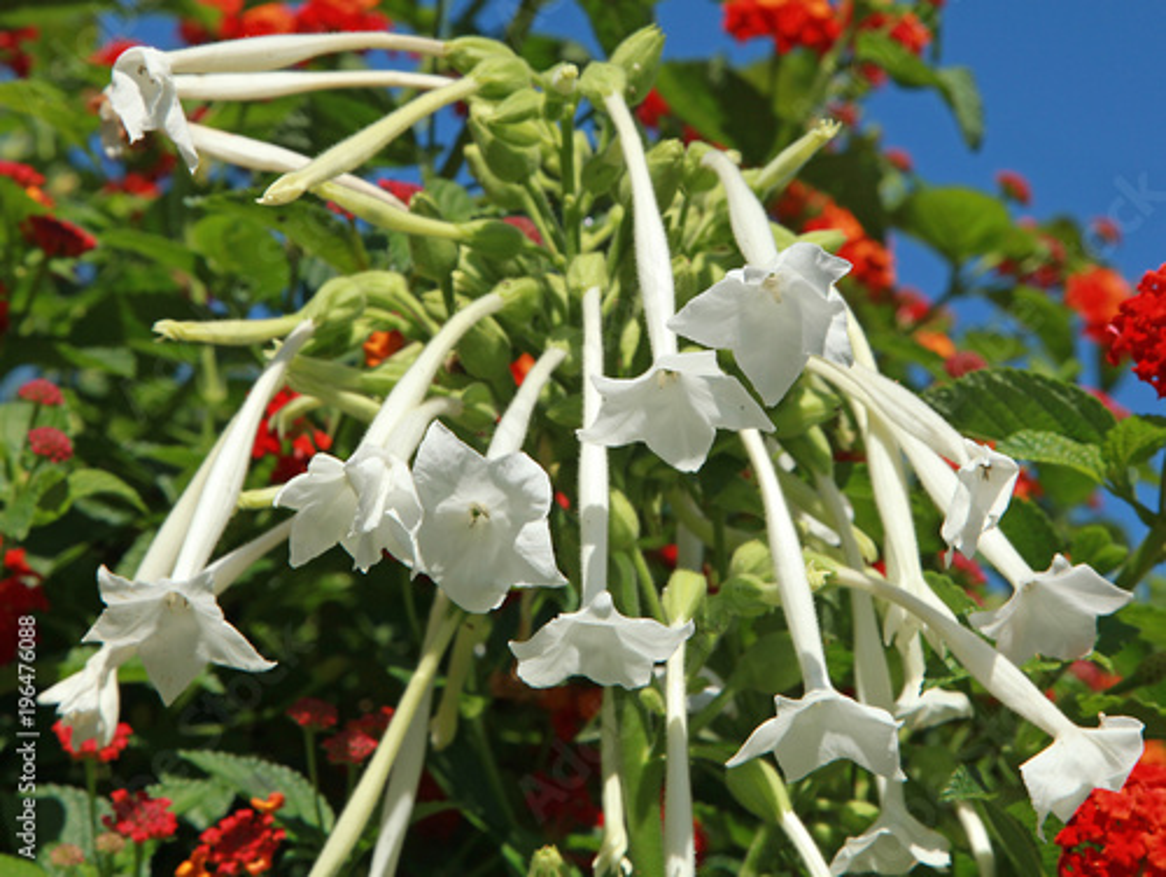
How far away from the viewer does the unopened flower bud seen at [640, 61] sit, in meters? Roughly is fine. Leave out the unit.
0.52

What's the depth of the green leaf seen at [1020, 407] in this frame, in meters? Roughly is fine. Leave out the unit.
0.54

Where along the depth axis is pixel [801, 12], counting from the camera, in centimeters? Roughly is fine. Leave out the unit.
80

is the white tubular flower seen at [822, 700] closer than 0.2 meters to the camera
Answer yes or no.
no

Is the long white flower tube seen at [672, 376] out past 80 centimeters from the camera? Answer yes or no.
no

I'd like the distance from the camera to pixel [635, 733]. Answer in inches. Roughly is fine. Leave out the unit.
18

